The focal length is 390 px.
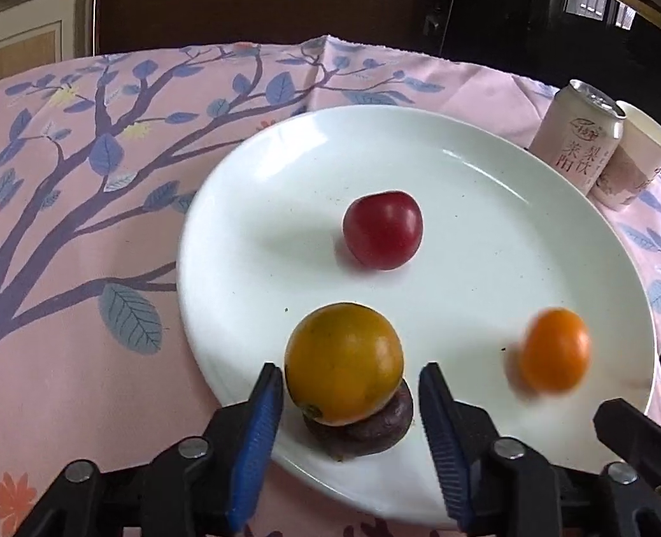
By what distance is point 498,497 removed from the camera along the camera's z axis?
6.3 cm

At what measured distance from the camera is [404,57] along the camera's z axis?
400mm

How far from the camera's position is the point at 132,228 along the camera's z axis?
0.205m

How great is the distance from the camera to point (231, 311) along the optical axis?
16.4 centimetres

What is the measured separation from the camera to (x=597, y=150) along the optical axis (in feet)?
0.775

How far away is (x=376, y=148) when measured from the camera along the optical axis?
0.250 meters

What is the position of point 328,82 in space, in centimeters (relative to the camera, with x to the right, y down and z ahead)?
(-0.3, -16.9, 32.9)

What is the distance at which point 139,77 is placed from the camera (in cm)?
30.7

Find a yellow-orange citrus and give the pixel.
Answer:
[344, 364]

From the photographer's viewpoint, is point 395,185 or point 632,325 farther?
point 395,185

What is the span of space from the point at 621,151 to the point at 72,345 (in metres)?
0.397

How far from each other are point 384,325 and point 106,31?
104.1 centimetres

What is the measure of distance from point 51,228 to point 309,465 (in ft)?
0.666

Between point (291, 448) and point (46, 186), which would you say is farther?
point (46, 186)

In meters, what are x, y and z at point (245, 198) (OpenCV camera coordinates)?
(-0.045, -0.037, 0.202)

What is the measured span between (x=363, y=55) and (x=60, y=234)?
1.155 ft

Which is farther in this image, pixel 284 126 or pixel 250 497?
pixel 284 126

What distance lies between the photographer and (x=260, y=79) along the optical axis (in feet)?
1.032
